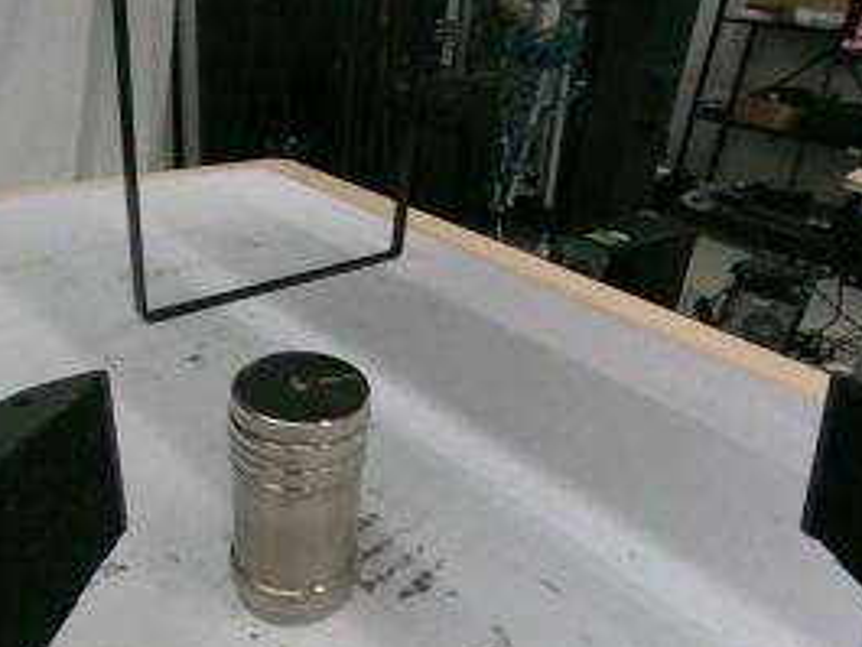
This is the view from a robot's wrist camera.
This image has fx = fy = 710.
How long would the metal cylinder be if I held it up to a ruler?
1) 16.3 centimetres
2) 4.5 centimetres
3) 8.5 centimetres
=> 3
How much is the width of the metal cylinder?
1) 6.9 centimetres
2) 3.6 centimetres
3) 13.2 centimetres
4) 25.5 centimetres
=> 2
